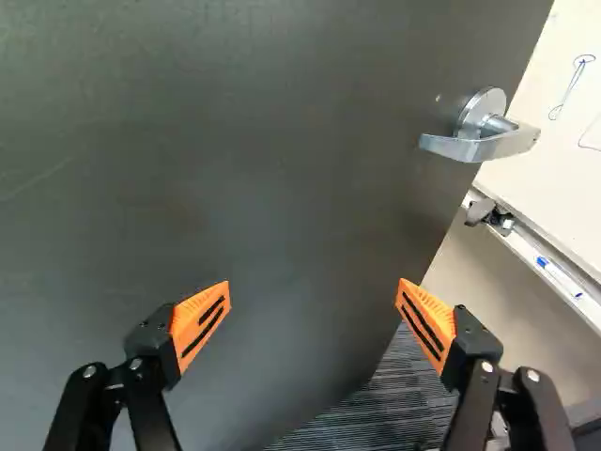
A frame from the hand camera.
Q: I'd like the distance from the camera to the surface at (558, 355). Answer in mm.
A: It's about 642 millimetres away.
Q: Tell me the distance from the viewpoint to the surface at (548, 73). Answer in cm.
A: Somewhere near 53.8 centimetres.
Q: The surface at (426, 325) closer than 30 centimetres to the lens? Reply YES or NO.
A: YES
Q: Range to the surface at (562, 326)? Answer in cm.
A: Looks like 63.4 centimetres.
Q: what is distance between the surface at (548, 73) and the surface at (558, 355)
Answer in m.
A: Just about 0.794 metres.
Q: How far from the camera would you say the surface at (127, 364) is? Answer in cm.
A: 10.1 centimetres from the camera.
